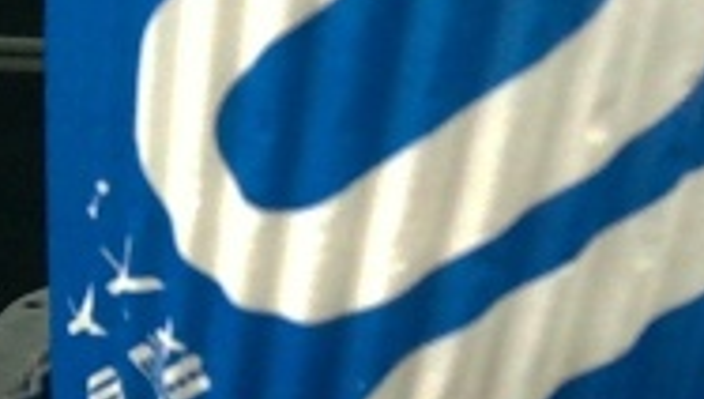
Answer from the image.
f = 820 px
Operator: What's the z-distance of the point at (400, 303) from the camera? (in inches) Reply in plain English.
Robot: Roughly 2.0 inches.
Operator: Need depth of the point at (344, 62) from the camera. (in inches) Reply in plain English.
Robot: Somewhere near 1.9 inches.
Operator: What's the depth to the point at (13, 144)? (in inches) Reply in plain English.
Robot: That's 40.4 inches.
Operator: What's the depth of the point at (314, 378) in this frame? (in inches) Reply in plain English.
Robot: Looks like 2.0 inches.
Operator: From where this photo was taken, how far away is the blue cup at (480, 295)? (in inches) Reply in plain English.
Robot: The depth is 2.0 inches.
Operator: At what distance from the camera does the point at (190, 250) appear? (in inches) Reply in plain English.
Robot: It's 2.1 inches away.
